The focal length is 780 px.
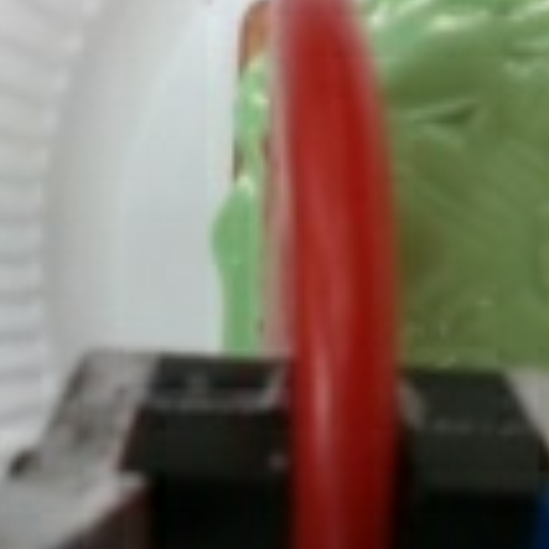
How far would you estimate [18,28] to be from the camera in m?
0.14

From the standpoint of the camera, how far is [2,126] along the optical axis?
146 millimetres

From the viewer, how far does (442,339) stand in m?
0.10

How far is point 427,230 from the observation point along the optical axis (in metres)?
0.10

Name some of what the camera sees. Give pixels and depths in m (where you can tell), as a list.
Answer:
- lettuce (479, 168): 0.101 m
- red disc (334, 271)

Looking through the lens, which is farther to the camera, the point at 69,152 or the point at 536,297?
the point at 69,152

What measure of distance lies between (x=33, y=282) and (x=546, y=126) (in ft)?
0.33

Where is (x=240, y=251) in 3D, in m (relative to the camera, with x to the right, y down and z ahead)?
(-0.005, -0.003, 0.117)

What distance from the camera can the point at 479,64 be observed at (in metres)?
0.10

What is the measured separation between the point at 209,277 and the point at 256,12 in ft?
0.17

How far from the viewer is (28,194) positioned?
0.491 ft

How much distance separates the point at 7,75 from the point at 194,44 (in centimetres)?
3.4

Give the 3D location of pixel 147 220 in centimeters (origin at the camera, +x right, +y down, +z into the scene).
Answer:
(-2.4, -1.0, 14.9)

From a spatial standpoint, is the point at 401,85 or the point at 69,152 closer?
the point at 401,85

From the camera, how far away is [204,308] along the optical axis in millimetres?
149

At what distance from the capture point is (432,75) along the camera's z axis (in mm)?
102
